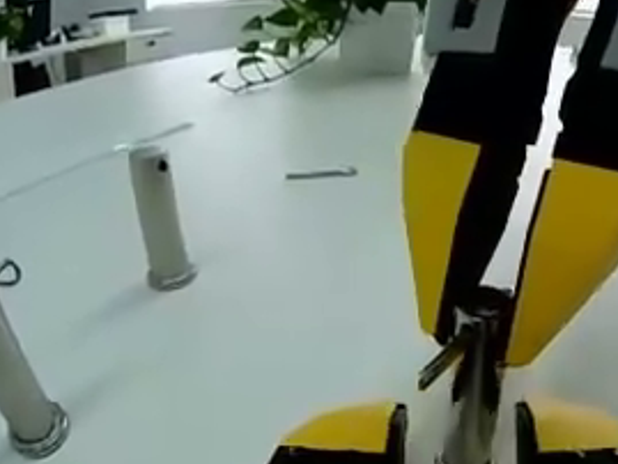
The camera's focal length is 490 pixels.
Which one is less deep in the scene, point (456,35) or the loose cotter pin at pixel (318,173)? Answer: Point (456,35)
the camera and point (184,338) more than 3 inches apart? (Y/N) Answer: Y
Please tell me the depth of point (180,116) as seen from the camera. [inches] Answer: About 22.0 inches
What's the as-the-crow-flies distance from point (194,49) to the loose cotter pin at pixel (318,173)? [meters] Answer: About 3.516 meters
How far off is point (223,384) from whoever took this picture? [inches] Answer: About 6.7 inches
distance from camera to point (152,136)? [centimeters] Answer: About 48.7 centimeters
